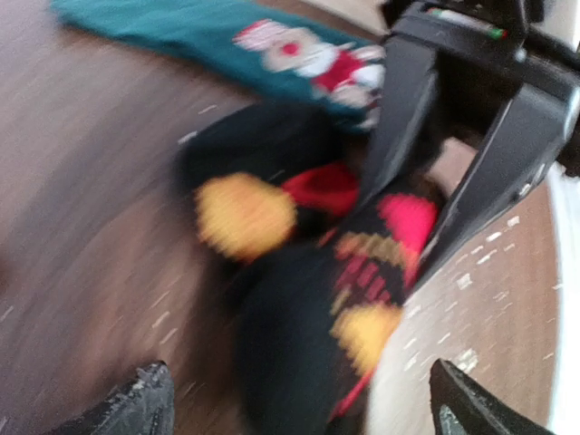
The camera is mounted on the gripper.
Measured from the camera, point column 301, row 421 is 60 millimetres away.
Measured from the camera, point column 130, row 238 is 113 millimetres away.
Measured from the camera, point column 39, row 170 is 109 millimetres away.
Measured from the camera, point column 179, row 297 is 110 millimetres away.
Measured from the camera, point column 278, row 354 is 67 millimetres away.
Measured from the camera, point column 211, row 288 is 115 millimetres away.
